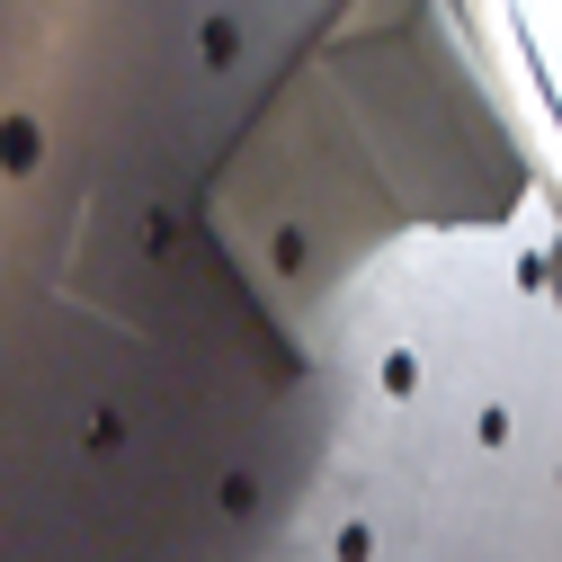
**Question:** In the actual world, the surface at (49, 521) is how far from the surface at (129, 530) (centimetres)? Just the number.
**Answer:** 1.3

**Question:** Is the surface at (254, 173) or the surface at (432, 227) the nearer one?
**Answer:** surface at (254, 173)

**Question:** What distance is the surface at (102, 93) from the camera at (centimetres)? Just the number.
**Answer:** 14.0

**Question:** what depth is the surface at (49, 521) at
Use centimetres. Just the number.
**Answer:** 13.8

**Question:** At what distance from the camera does the surface at (486, 539) appear (centimetres)? Just the number.
**Answer:** 18.1

